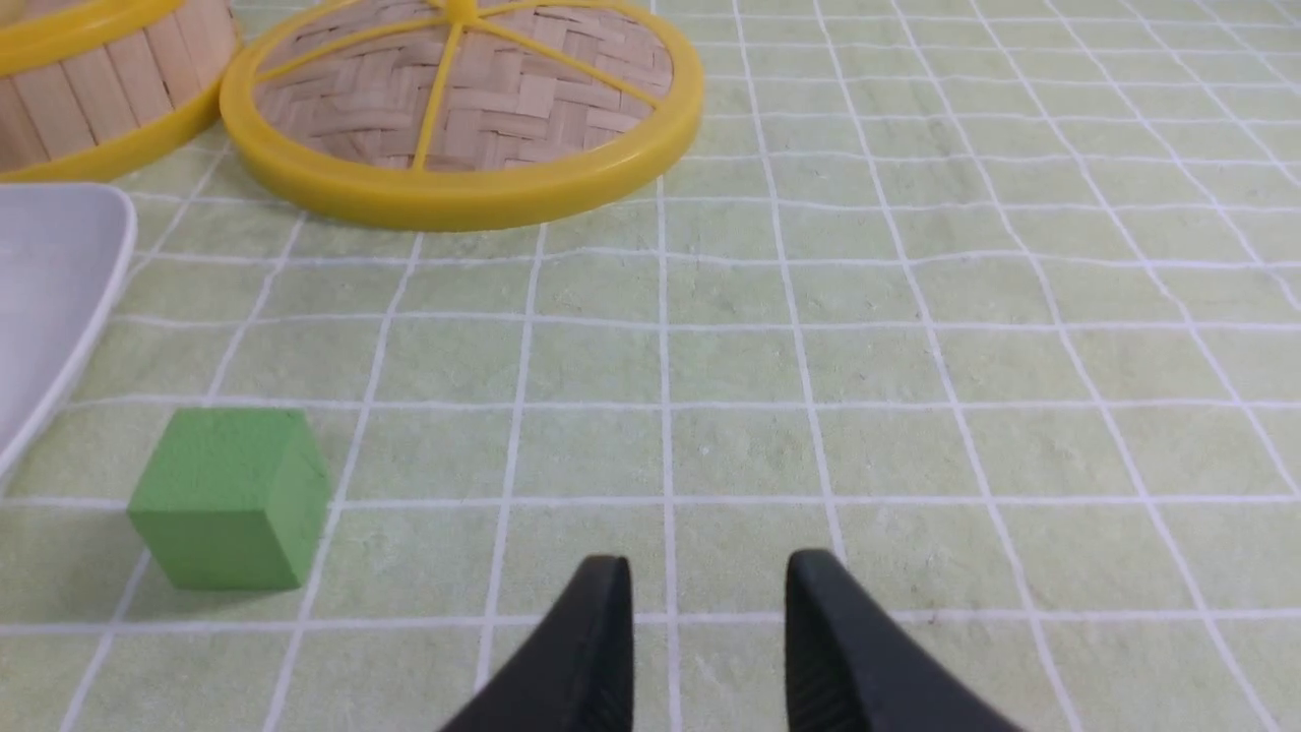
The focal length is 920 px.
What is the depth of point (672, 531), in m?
0.27
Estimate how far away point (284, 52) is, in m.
0.43
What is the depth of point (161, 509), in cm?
22.4
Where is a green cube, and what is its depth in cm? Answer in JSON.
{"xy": [230, 499], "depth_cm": 22.7}
